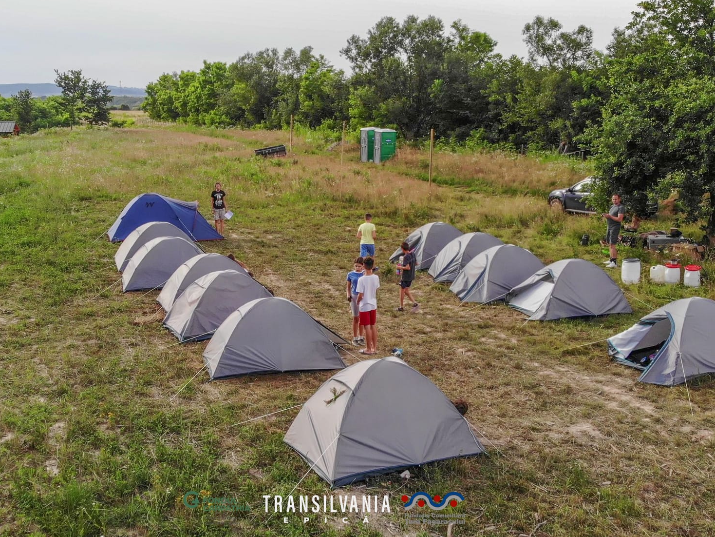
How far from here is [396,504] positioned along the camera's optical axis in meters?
6.27

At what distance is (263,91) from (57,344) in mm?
57972

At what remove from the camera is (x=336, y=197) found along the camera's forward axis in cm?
2369

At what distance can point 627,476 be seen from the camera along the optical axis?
687cm

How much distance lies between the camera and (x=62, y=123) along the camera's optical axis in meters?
66.2

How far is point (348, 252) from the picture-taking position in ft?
56.6

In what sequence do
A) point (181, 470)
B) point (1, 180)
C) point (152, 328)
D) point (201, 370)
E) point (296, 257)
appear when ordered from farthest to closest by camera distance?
point (1, 180)
point (296, 257)
point (152, 328)
point (201, 370)
point (181, 470)

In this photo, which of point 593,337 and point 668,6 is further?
point 668,6

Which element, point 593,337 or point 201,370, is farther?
point 593,337

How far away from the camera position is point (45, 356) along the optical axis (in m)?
9.56

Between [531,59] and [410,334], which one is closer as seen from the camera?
[410,334]

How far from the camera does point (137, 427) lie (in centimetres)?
754

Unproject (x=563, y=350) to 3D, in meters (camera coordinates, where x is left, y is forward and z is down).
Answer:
(-3.51, 10.61, 1.41)

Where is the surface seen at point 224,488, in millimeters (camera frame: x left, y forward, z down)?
(1403, 6361, 2315)

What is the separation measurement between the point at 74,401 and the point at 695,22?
19.2 metres

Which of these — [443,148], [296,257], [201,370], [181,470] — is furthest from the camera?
[443,148]

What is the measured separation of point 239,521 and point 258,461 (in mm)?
1018

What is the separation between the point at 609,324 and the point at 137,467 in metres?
8.97

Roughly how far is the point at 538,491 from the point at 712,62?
15790mm

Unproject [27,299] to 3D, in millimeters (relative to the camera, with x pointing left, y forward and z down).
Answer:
(6752, 12167, 636)

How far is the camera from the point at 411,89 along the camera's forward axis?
44.2m

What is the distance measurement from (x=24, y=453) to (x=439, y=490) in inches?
186

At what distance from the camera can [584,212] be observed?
21355 mm
